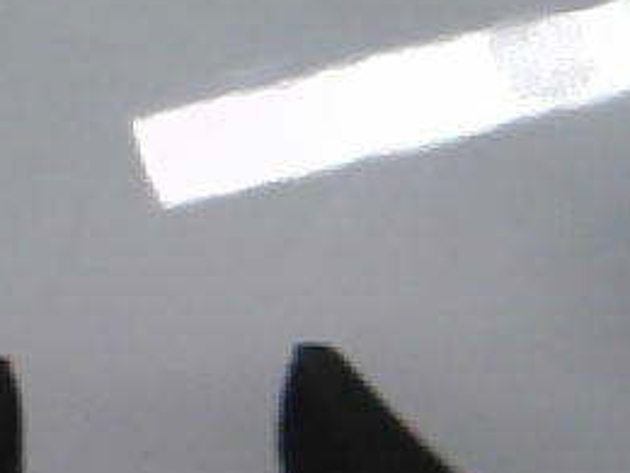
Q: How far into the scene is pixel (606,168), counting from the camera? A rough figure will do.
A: 290 mm
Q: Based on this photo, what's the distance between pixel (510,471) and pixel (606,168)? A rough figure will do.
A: 73 mm
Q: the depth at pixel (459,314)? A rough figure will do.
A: 285 mm
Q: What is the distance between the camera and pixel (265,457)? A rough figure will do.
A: 283 mm
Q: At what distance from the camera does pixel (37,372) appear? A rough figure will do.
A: 295 mm
